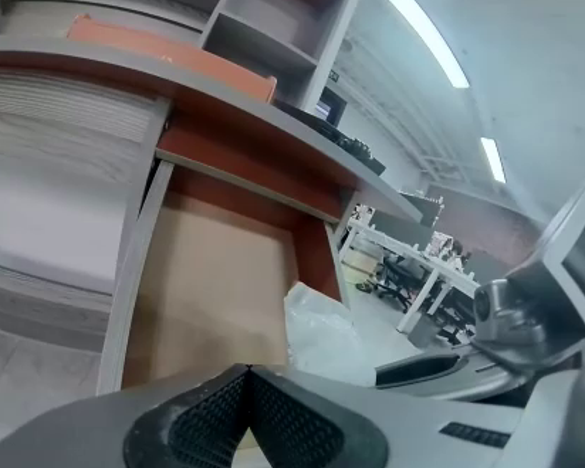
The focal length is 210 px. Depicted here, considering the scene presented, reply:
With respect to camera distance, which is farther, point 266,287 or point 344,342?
point 266,287

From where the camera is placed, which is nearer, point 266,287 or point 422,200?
point 266,287

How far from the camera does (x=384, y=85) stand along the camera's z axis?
298.6 centimetres

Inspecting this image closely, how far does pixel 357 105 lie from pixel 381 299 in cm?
332.1

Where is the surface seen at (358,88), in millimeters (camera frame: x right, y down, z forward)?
(1164, -2411, 3316)

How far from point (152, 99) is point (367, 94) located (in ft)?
13.920

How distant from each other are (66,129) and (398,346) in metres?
2.370

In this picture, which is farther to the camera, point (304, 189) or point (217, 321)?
point (304, 189)

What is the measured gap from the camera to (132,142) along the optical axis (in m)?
0.132

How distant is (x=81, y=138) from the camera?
110 mm

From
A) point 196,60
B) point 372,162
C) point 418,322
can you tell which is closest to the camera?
point 196,60

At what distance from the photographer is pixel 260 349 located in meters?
0.182

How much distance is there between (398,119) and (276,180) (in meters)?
4.589

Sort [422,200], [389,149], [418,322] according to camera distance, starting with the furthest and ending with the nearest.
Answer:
[389,149], [422,200], [418,322]

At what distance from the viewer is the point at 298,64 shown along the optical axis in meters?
0.477

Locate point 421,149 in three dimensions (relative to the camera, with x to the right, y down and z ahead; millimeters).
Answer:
(2751, -1801, 4321)

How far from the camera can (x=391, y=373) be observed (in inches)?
4.44

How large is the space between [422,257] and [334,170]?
228.7 centimetres

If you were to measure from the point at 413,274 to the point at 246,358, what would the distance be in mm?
3369

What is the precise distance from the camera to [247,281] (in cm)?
21.5

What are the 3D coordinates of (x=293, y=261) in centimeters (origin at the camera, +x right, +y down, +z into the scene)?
(0.1, 3.5, 27.7)

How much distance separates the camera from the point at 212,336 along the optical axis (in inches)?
6.27

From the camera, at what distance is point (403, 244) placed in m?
2.311
